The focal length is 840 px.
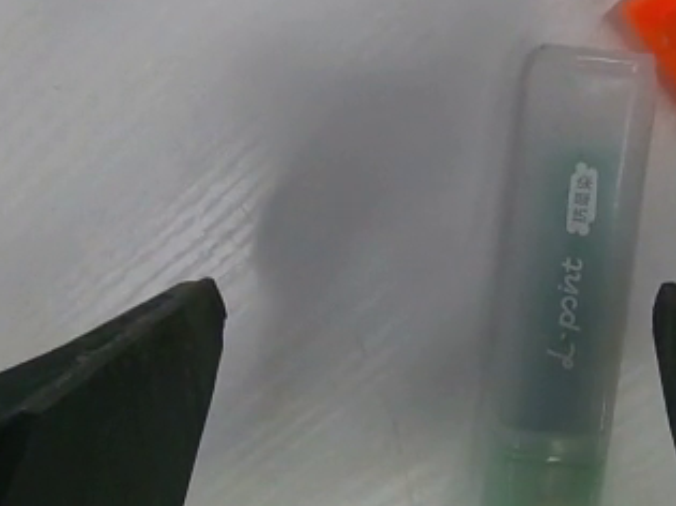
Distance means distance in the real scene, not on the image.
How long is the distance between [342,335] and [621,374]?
0.057 m

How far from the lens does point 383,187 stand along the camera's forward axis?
16.3cm

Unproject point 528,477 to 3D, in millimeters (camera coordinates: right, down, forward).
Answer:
(36, 43, 159)

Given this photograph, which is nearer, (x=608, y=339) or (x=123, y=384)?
(x=123, y=384)

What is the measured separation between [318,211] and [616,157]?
0.058 m

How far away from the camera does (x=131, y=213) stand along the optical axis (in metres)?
0.173

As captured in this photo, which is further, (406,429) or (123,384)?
(406,429)

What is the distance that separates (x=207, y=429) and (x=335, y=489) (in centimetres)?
3.0

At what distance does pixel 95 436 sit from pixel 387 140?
0.255ft

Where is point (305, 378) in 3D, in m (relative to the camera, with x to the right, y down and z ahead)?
(-0.006, 0.026, 0.177)

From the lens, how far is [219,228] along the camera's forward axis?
0.560 feet

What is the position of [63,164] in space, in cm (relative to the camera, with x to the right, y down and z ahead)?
(-5.3, -1.8, 17.2)

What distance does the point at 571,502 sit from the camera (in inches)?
6.30

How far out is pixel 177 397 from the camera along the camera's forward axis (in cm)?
13.5

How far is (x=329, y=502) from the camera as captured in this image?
18.5cm

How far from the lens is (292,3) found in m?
0.156

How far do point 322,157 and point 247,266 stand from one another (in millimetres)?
27

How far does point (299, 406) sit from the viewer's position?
0.588 feet

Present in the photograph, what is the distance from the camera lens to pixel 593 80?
0.141m

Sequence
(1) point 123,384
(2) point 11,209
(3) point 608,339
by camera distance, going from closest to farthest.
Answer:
(1) point 123,384 < (3) point 608,339 < (2) point 11,209

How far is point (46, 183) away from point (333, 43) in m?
0.064

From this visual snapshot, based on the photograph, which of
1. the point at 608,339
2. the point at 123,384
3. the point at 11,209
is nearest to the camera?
the point at 123,384

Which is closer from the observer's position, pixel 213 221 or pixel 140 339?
pixel 140 339
